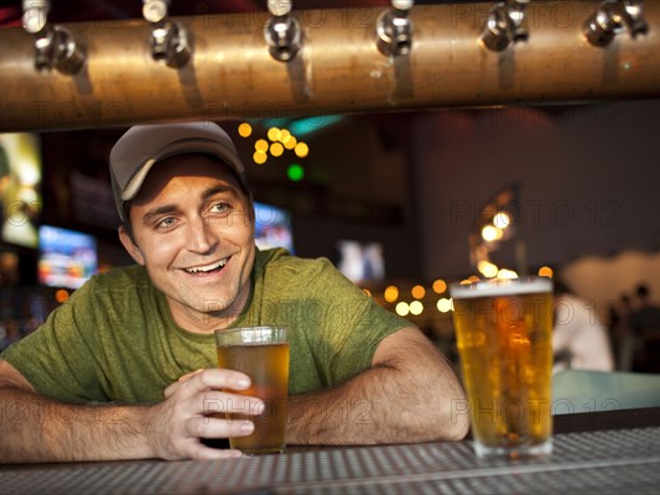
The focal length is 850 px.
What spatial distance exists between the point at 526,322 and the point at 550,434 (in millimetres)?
104

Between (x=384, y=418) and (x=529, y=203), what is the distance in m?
11.0

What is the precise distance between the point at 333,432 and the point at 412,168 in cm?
1258

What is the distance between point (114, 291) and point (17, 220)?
167 inches

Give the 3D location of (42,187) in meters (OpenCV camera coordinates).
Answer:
(-2.04, -0.43, 6.05)

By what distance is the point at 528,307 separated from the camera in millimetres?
778

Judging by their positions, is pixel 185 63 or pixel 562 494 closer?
pixel 562 494

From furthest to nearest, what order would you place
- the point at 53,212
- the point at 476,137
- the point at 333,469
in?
the point at 476,137 > the point at 53,212 > the point at 333,469

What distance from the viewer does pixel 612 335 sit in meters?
8.97

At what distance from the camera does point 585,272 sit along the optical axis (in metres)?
11.5

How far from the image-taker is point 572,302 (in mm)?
4371

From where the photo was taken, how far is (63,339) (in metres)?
1.74

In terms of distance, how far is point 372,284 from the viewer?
1136 cm

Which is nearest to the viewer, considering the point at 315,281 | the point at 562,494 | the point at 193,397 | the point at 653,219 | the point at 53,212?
the point at 562,494

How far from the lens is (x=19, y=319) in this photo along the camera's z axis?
227 inches

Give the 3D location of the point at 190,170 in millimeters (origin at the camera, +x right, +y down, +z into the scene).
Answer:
(-272, -151, 1657)

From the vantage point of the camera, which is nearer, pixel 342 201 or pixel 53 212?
pixel 53 212

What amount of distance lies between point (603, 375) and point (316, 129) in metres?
9.66

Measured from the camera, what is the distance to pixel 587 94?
0.78 meters

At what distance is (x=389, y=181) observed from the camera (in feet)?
43.0

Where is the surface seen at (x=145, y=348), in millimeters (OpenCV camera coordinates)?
(-381, 209, 1761)

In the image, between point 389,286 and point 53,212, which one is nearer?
point 53,212

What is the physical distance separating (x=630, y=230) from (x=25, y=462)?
10.8 metres
